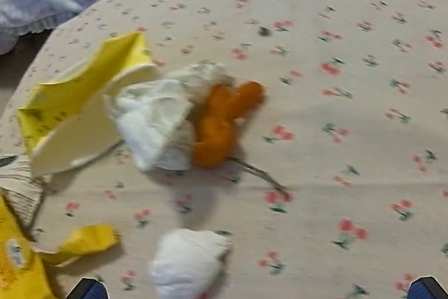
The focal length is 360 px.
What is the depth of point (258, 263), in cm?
18.0
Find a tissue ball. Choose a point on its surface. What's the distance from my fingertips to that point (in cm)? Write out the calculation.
Where the fingertips would meet: pixel (262, 279), depth ≈ 12.9 cm
Tissue ball: pixel (188, 264), depth ≈ 17.0 cm
Ahead = object depth − fingertip depth = 17.0 − 12.9 = 4.1 cm
Right of the fingertips ≈ -3.5 cm
Down from the fingertips ≈ 0.5 cm
Distance = √(ahead² + right² + down²) = √(4.1² + (-3.5)² + 0.5²) = 5.4 cm
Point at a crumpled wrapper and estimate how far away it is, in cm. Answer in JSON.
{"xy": [156, 118], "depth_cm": 18.3}
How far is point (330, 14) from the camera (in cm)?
26.8
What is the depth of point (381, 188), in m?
0.185
